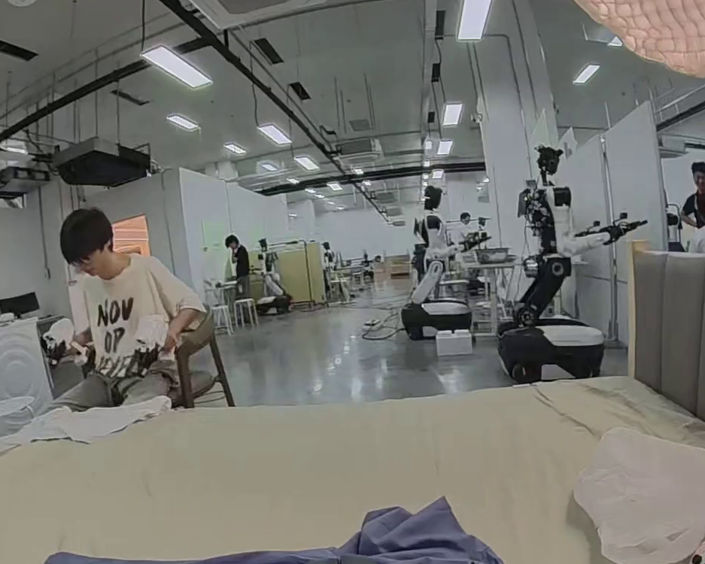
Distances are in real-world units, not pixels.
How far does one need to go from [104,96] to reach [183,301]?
22.386 ft

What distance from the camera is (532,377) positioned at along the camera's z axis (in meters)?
2.524

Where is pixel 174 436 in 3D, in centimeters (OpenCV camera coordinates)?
(-46.0, 38.1, 98.4)

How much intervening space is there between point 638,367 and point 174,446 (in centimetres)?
124.5

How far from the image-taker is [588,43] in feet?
19.767

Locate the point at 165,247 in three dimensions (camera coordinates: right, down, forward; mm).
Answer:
(-3198, -694, 7004)

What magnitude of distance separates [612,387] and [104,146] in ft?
24.572

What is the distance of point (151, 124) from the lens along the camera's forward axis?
23.658 ft

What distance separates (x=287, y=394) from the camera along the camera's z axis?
3.099m

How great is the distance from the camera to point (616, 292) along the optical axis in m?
3.164

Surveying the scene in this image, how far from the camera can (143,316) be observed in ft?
5.053

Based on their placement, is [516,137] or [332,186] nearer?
[516,137]

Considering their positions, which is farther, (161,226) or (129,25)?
(161,226)

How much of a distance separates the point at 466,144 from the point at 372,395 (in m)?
6.137

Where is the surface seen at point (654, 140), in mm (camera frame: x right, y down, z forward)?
(1852, -990, 2202)

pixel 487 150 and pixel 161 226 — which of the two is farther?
pixel 161 226

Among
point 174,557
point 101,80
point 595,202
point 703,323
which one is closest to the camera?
point 174,557

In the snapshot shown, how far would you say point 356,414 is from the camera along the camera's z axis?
3.374ft

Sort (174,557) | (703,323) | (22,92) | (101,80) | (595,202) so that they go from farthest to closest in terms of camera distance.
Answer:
(22,92) → (101,80) → (595,202) → (703,323) → (174,557)

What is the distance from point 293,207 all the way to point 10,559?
7714 millimetres

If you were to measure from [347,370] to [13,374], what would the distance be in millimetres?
2600

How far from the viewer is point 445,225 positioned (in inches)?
168.28

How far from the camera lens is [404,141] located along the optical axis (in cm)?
808.2
